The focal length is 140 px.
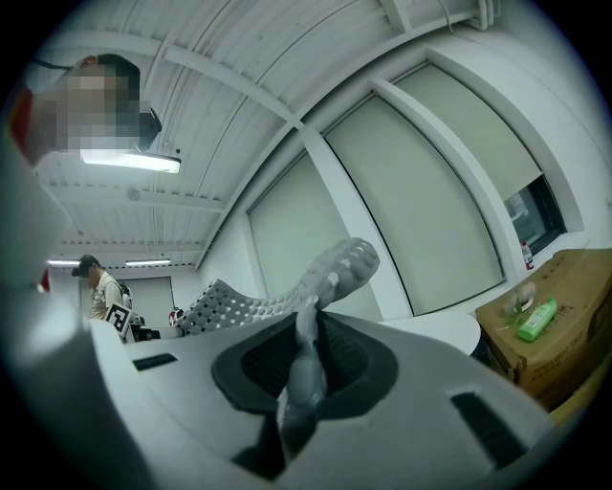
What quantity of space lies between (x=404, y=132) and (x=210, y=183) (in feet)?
8.212

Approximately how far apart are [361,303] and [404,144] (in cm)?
144.8

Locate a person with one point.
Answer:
(97, 288)

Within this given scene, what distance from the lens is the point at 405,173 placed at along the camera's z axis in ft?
3.191

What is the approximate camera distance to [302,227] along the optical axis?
163.3 cm

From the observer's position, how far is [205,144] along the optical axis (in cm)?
132.8

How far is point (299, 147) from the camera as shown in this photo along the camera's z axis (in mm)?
1586

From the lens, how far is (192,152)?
52.37 inches

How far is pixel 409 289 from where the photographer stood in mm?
962

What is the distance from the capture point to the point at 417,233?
0.941 metres

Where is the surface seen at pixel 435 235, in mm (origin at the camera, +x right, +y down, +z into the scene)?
(947, -41, 856)

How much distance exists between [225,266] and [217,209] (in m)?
1.170

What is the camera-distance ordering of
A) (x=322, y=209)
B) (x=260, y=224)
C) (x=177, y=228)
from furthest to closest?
(x=177, y=228) > (x=260, y=224) > (x=322, y=209)

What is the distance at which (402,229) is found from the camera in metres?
1.013

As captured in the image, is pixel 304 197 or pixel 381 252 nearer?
pixel 381 252

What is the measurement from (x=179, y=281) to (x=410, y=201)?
6169 millimetres

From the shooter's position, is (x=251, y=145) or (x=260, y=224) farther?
(x=260, y=224)

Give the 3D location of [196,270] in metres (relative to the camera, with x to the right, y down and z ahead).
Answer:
(-3.983, 1.045, 4.432)
